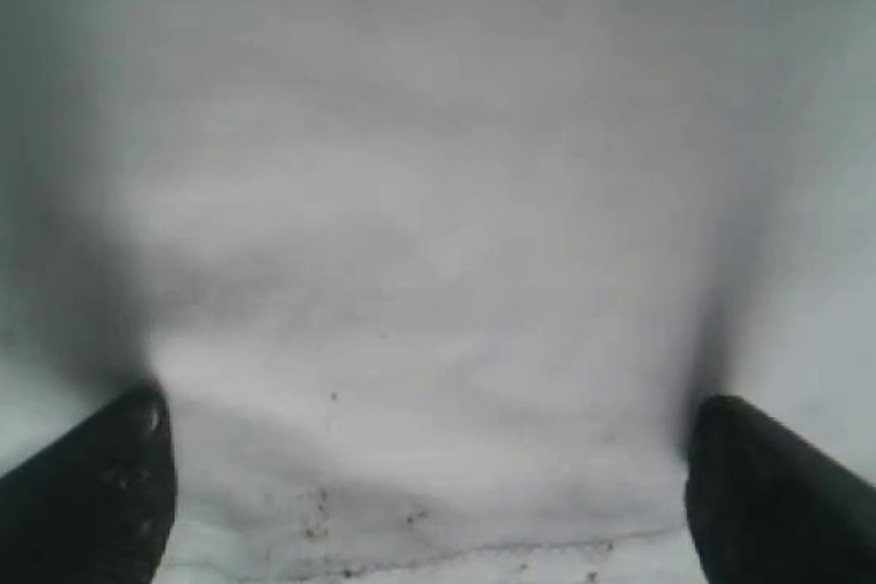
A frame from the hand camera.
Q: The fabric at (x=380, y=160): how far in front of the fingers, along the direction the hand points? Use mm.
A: Roughly 10 millimeters.
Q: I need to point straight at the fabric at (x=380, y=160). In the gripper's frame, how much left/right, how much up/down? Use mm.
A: Left: 7 millimeters and up: 41 millimeters.
